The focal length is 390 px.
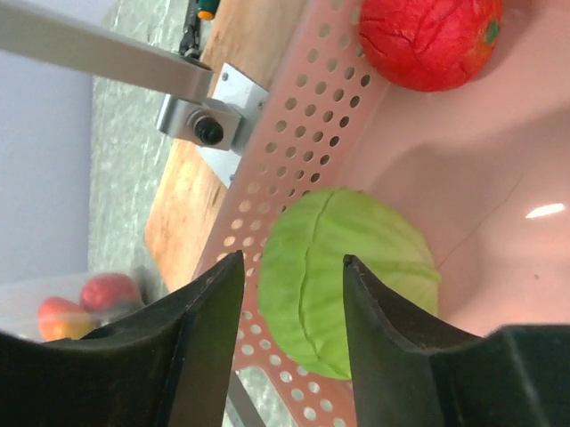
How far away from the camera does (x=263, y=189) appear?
25.3 cm

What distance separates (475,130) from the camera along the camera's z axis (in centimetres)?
21.2

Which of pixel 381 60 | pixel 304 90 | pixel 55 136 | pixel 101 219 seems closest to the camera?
pixel 381 60

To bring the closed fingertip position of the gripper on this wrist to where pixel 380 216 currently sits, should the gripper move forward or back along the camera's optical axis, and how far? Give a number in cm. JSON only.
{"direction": "forward", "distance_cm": 4.2}

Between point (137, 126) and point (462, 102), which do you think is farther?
point (137, 126)

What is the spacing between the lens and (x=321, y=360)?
169 millimetres

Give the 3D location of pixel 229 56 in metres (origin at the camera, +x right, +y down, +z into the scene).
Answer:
(-0.056, -0.159, 0.393)

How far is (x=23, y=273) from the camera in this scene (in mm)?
757

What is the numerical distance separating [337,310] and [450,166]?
0.116 meters

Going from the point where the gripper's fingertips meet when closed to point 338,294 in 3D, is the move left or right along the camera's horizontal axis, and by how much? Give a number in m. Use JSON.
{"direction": "right", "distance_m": 0.021}

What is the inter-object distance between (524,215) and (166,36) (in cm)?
51.6

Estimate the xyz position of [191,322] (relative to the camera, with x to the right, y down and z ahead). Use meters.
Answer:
(-0.020, 0.024, 0.086)

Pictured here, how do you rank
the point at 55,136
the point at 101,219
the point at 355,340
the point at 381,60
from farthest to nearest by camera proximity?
the point at 55,136 → the point at 101,219 → the point at 381,60 → the point at 355,340

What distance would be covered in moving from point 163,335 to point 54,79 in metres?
0.927

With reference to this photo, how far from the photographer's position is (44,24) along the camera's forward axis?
238 millimetres

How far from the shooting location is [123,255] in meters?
0.629

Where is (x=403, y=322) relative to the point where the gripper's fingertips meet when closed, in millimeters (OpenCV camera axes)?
(22, 5, -70)

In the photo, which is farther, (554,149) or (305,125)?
(305,125)

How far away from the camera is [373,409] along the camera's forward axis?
0.080 metres

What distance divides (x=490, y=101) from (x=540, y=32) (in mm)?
39

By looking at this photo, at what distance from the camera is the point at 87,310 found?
486 millimetres

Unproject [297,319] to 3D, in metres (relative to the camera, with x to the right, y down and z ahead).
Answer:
(0.005, 0.047, 0.170)

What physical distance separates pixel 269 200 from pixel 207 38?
0.936 feet

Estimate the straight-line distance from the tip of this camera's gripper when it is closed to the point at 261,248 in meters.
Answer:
0.130

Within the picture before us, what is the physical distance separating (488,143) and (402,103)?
0.064m

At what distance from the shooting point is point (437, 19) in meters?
0.170
